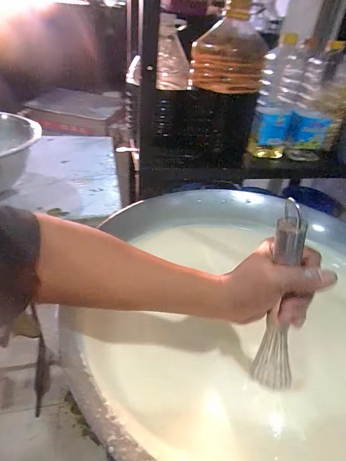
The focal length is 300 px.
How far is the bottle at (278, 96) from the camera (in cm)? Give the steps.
Edge pixels: (291, 33), (264, 158)
Physical size ≈ 30.9 cm
Apparent size = √((291 − 264)² + (158 − 33)²) = 128 px
Depth = focal length × physical size ÷ apparent size = 300 × 30.9 ÷ 128 = 72.4 cm
